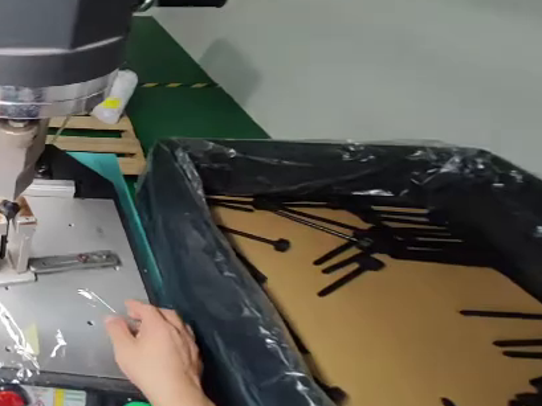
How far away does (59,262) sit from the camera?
23.15 inches

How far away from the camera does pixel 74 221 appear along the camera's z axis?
686mm

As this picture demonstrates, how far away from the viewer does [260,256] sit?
2.804ft

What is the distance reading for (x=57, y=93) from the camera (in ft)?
0.97

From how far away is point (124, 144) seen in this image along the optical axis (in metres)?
2.08

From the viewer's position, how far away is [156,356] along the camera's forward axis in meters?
0.48

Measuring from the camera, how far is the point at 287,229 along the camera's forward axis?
0.93 meters

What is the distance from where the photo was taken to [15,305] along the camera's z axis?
515mm

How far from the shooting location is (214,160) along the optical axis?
83.3cm
